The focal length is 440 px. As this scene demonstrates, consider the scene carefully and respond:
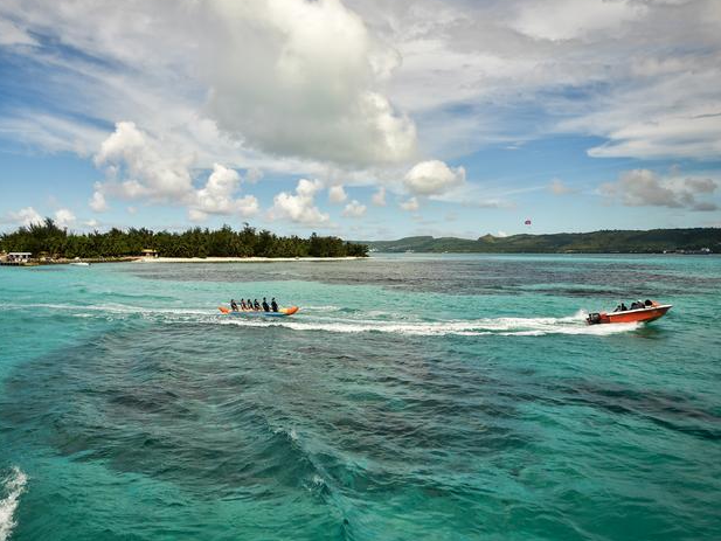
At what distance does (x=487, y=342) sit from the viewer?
35906 mm

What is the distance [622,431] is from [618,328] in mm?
27291

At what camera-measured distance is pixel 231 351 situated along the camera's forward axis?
33424mm

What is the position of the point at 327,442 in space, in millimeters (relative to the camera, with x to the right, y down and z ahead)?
(-1281, 6719, 17316)

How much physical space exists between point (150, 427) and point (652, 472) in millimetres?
19229

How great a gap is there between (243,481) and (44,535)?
5.32 metres

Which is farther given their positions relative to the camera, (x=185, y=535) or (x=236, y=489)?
(x=236, y=489)

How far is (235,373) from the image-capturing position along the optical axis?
27.2m

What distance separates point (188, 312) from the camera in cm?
5198

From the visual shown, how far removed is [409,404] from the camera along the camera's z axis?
71.3 feet

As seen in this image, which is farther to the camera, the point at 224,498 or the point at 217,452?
the point at 217,452

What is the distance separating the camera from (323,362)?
30.0m

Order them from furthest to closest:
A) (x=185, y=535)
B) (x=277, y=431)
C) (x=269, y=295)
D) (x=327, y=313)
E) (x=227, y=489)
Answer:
(x=269, y=295) > (x=327, y=313) > (x=277, y=431) > (x=227, y=489) > (x=185, y=535)

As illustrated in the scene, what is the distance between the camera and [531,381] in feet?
84.4

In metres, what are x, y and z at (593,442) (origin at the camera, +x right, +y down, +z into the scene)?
(9.25, 6.86, 17.83)

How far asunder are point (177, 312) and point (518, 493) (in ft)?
151

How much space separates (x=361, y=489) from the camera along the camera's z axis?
14149 mm

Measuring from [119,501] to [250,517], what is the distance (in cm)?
414

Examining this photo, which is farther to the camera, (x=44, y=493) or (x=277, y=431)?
(x=277, y=431)

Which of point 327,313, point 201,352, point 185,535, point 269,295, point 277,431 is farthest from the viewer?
point 269,295

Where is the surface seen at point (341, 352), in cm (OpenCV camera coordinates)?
(-140, 612, 3298)

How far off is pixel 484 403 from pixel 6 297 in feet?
236

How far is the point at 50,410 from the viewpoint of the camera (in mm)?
20108
